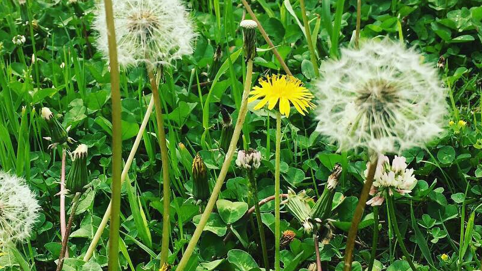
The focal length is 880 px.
Looking at the spot at column 161, row 21 and the dandelion stem at column 114, row 188, the camera sits closer to the dandelion stem at column 114, row 188.
The camera is separated from the dandelion seed at column 380, row 98 by 30.7 cm.
The depth offset of the spot at column 266, row 246 relative to the spot at column 421, row 130 is 11.7 cm.
The distance from the dandelion stem at column 114, row 188 to the dandelion seed at column 380, row 98 is 9.8 cm.
The straight-line distance between the spot at column 421, row 130 and the spot at column 161, row 22 is 12.1 cm.
From the lens, the spot at column 161, row 22 is about 36.9 cm away.
